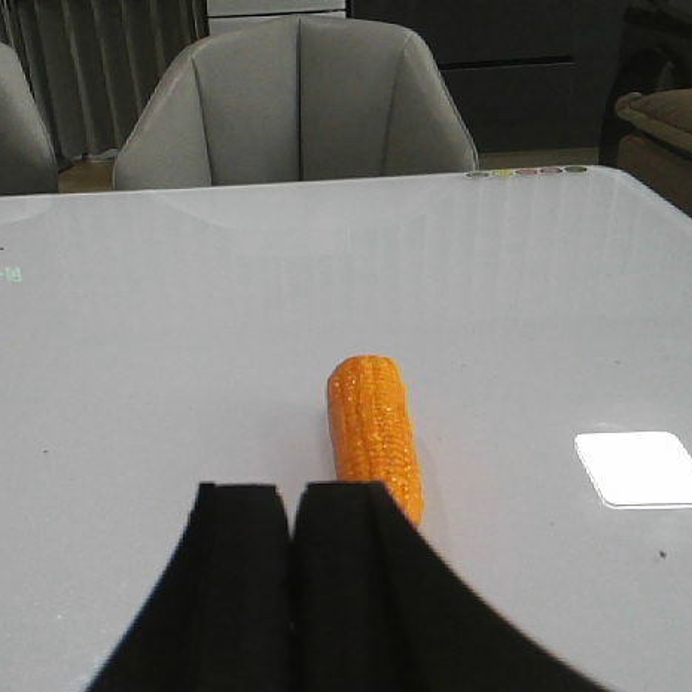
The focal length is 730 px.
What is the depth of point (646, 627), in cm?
30.2
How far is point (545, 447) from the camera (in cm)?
41.0
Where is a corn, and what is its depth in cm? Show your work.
Location: (371, 432)
Edge pixels: (334, 449), (411, 435)
Size in pixels = √((411 - 334)² + (449 - 435)²) = 78 px
Actual size ≈ 4.0 cm
Depth = focal length × actual size / size in pixels = 730 × 4.0 / 78 = 37.4 cm
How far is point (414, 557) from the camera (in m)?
0.092
